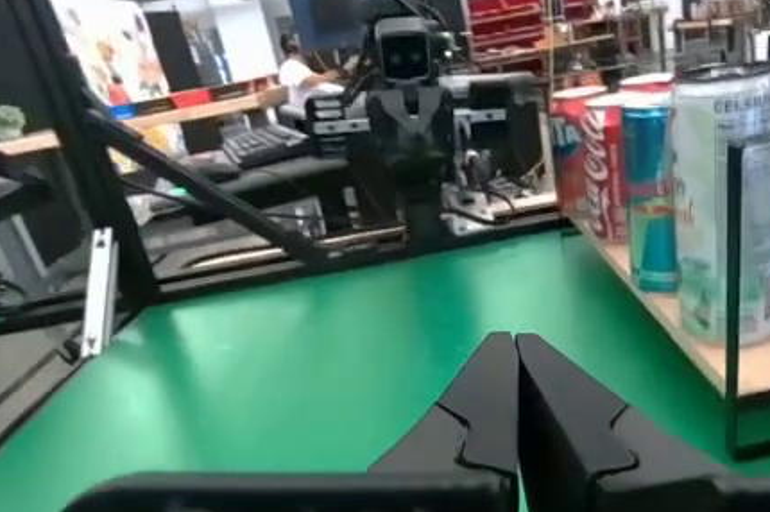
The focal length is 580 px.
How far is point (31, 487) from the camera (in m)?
0.412
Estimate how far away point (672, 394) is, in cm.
38.6
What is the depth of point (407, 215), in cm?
71.3
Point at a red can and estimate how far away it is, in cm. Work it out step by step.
Position in the image: (606, 196)
Opposite edges: (601, 96), (608, 241)
Size in the image = √((608 - 601)² + (241 - 96)²) = 145 px
True size ≈ 12.8 cm
Distance = focal length × true size / size in the image = 580 × 12.8 / 145 = 51.2 cm
